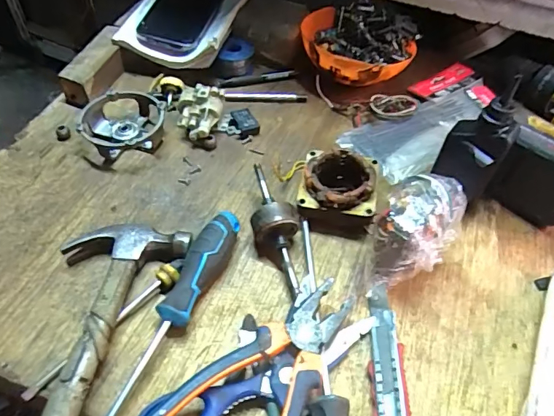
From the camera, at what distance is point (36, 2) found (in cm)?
94.1

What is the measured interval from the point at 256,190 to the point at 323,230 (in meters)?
0.09

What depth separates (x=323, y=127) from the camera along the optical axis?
0.54 m

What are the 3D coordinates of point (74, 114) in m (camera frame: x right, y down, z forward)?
(-0.242, -0.111, 0.529)

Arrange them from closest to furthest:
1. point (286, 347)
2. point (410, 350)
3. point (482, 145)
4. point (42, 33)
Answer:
point (286, 347) < point (410, 350) < point (482, 145) < point (42, 33)

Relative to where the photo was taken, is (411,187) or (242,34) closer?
(411,187)

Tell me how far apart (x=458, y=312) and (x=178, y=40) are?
17.25 inches

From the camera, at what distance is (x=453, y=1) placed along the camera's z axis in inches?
24.51

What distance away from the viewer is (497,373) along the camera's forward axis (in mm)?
361

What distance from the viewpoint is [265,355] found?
32.5 centimetres

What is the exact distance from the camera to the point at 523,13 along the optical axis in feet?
1.95

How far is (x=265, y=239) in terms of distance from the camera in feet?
1.35

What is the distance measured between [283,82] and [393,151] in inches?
7.27

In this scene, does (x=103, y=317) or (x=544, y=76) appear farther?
(x=544, y=76)

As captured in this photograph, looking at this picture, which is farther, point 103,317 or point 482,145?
point 482,145

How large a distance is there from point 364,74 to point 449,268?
25.7 centimetres

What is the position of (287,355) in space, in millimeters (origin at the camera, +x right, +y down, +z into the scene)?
(8, 112, 340)

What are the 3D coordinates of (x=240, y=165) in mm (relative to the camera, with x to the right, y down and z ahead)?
(-40, -47, 492)

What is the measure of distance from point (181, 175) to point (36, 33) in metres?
0.79

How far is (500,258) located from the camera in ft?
1.42

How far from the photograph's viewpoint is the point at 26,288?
1.267ft

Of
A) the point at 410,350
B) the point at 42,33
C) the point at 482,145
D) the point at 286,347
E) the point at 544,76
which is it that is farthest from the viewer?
the point at 42,33
